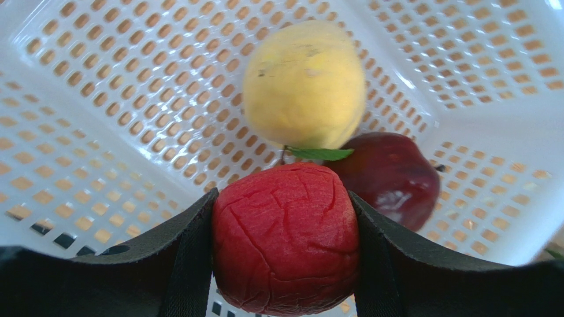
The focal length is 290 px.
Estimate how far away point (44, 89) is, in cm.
17.7
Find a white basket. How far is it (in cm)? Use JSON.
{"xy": [126, 137], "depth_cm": 19.9}
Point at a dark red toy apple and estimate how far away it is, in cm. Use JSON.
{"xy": [284, 227], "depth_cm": 9.8}
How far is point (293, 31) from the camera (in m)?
0.157
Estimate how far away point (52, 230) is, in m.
0.123
